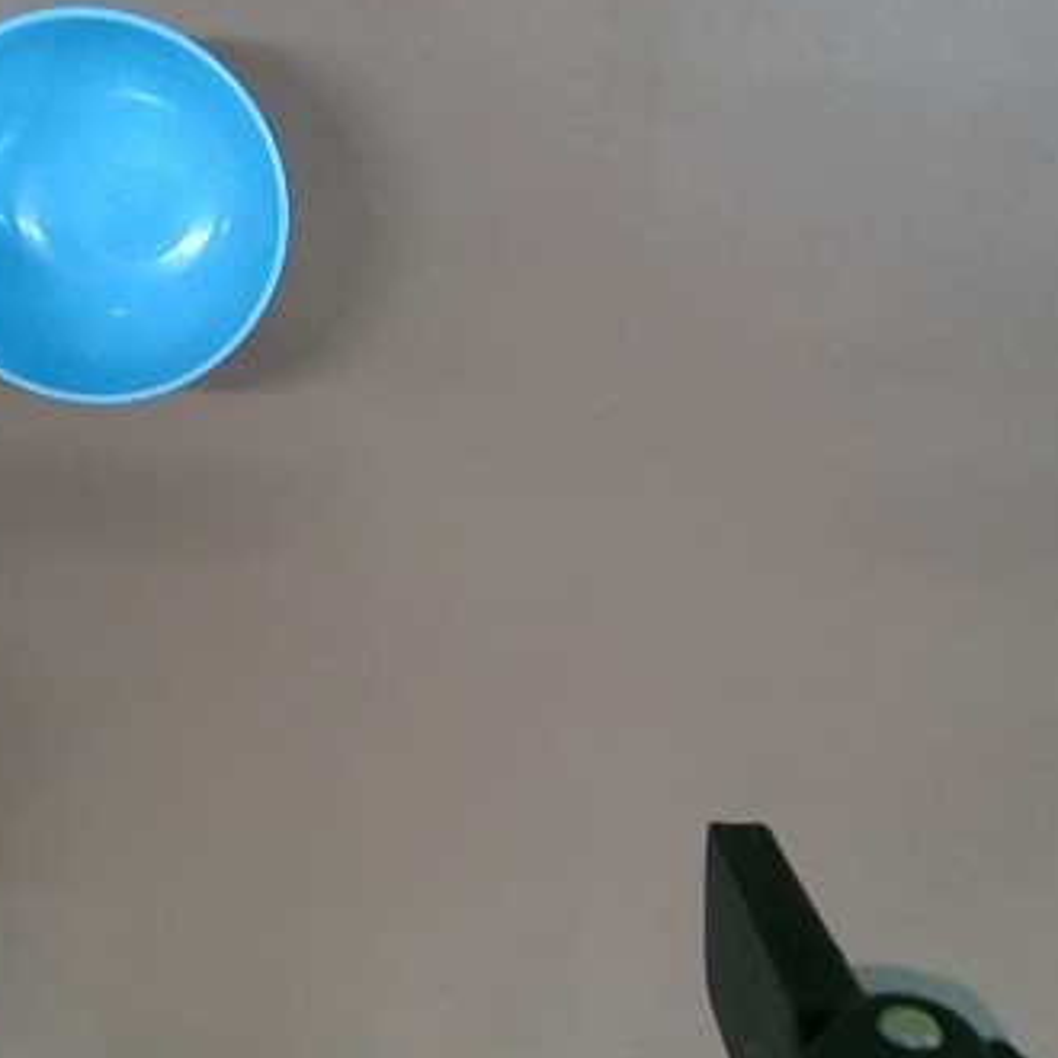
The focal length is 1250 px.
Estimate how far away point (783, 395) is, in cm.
50.0
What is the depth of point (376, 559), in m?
0.51
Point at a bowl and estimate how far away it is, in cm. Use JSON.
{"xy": [88, 174], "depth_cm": 46.5}
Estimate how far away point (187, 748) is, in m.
0.53
